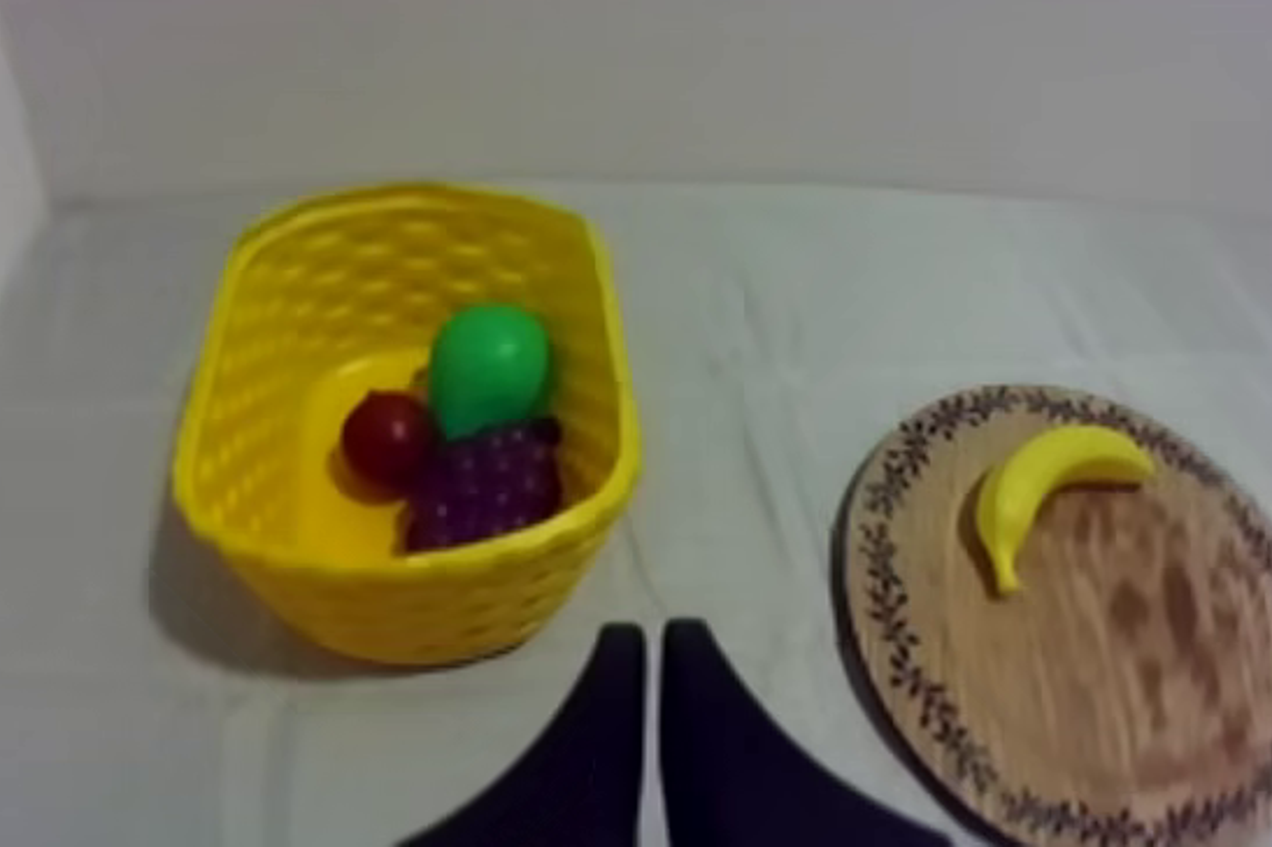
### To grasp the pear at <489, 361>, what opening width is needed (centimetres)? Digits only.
6.1

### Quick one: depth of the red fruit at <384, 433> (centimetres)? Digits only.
41.2

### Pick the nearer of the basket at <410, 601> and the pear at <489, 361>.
basket

